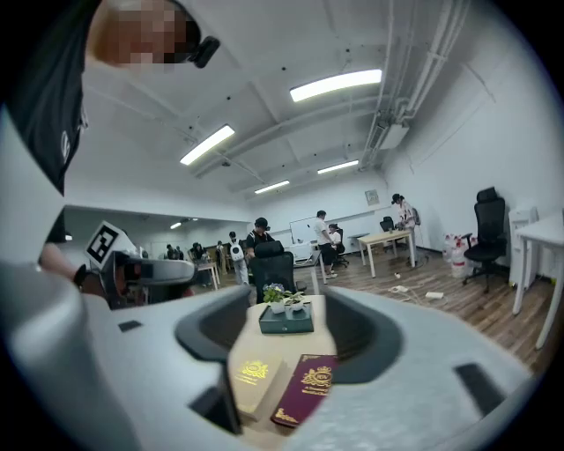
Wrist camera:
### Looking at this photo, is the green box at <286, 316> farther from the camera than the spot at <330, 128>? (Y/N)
N.

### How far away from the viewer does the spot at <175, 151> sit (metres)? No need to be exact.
Estimated at 2.55 m.

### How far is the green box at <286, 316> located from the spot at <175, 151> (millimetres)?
Looks like 4060 mm.

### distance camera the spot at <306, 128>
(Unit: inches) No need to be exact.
That's 97 in.

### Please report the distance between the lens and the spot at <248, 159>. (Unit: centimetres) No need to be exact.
Roughly 373 cm from the viewpoint.

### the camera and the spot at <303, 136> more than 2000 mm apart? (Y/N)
Y.

